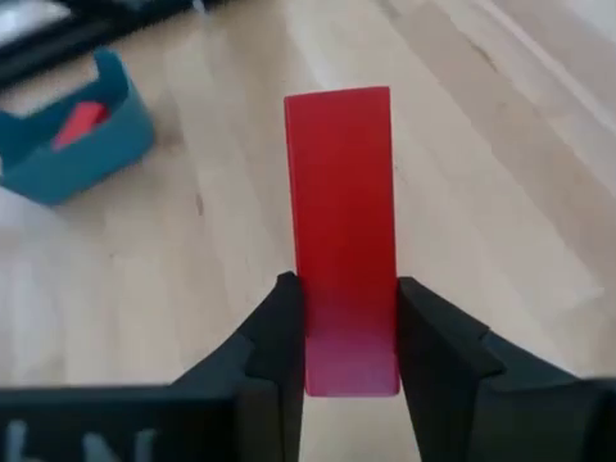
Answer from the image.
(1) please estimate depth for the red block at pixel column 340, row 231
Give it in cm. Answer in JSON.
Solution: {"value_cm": 10}
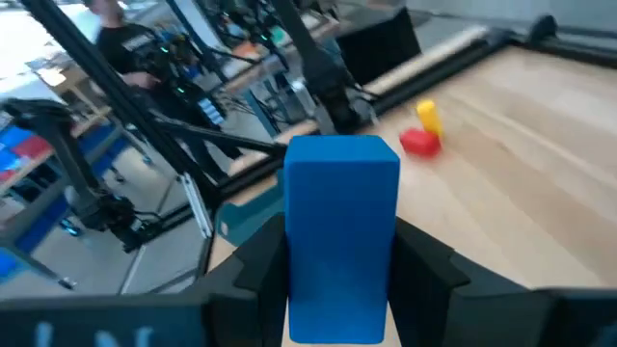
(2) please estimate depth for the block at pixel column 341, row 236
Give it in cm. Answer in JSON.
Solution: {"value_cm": 8}
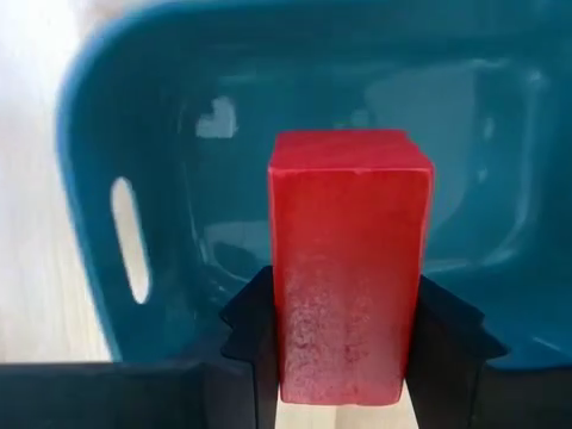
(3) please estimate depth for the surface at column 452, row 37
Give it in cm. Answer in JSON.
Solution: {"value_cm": 16}
